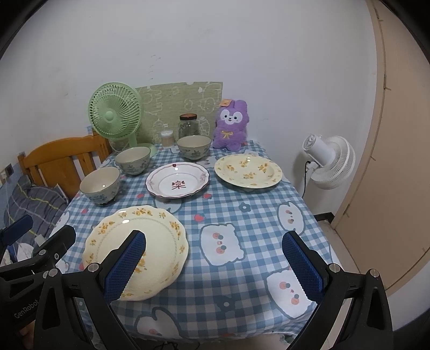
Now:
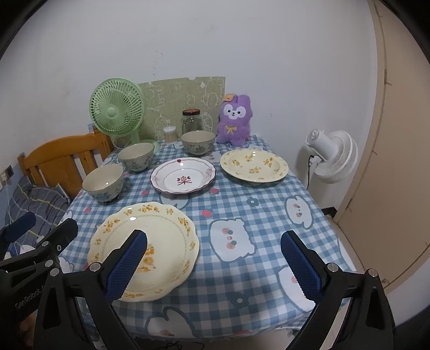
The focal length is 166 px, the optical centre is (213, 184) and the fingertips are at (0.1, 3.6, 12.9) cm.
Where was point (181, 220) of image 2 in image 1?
[172, 224]
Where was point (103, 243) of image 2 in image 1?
[98, 244]
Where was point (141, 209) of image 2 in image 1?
[135, 212]
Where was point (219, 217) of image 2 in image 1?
[211, 221]
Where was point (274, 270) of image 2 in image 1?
[262, 276]
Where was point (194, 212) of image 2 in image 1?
[187, 216]
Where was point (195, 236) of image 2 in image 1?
[185, 240]
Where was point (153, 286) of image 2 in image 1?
[143, 286]
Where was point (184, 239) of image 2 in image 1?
[175, 243]
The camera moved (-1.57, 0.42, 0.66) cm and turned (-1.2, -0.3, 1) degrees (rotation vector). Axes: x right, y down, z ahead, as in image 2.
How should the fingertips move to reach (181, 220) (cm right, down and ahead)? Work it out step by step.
Same point in image 1: (172, 224)
Lens distortion: small
With the camera's turn undone = (172, 224) rotated by (1.2, 0.3, -1) degrees = (174, 221)
Parallax in x = 174 - 181 = -7 px, too small to triangulate
Depth by eye ~ 30.9 cm
Right of the camera ~ -6.2 cm
Down from the camera ~ 6.8 cm
From the fingertips = (right, down, depth) - fingertips = (-6.2, 6.8, 30.9) - (0.1, 3.6, 12.9) = (-6.3, 3.2, 18.0) cm
If I closed now, would that point be between the fingertips? no
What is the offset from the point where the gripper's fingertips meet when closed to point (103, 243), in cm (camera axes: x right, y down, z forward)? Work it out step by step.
Same point in image 1: (98, 244)
Lens distortion: too large to triangulate
Depth by eye ~ 25.9 cm
Right of the camera ~ -21.8 cm
Down from the camera ~ 11.6 cm
From the fingertips = (right, down, depth) - fingertips = (-21.8, 11.6, 25.9) - (0.1, 3.6, 12.9) = (-21.9, 8.0, 13.0) cm
If I closed now, would that point be between the fingertips? no
